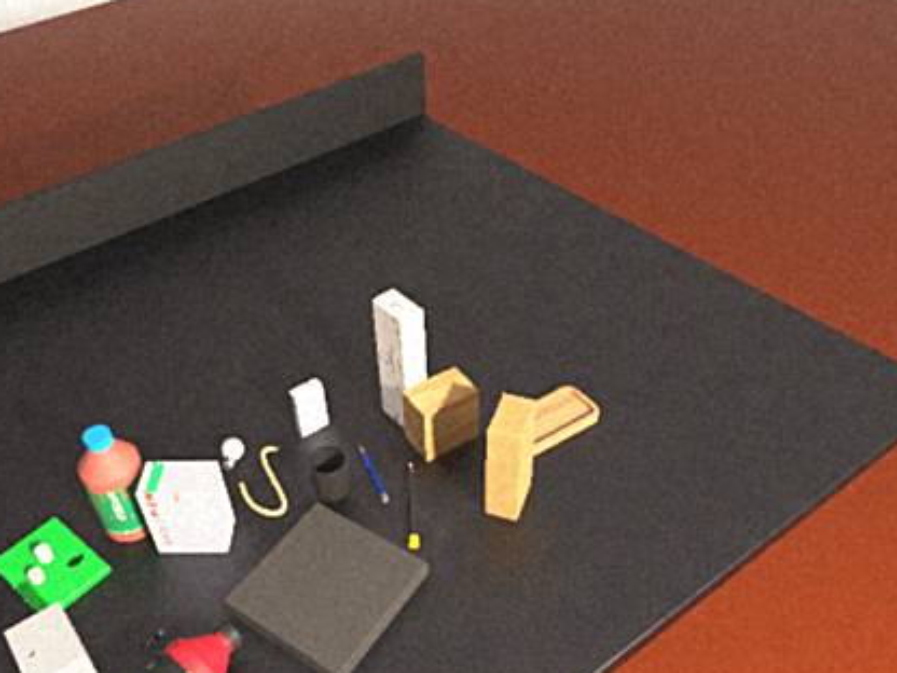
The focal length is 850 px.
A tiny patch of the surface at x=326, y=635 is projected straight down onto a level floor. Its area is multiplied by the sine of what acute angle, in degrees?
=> 90
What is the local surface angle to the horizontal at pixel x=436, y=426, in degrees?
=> 90
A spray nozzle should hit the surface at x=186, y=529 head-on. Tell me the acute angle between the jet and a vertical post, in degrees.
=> 90
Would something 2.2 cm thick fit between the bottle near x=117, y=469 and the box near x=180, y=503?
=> Nope.
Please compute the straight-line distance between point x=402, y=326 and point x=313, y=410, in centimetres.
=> 19.2
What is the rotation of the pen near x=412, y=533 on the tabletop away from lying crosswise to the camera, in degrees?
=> 87
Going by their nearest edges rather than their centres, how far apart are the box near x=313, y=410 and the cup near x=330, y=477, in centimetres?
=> 8.1
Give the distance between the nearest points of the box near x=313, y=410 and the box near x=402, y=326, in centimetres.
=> 7.9
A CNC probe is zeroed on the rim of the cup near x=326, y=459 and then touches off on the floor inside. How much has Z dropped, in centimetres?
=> 5.4
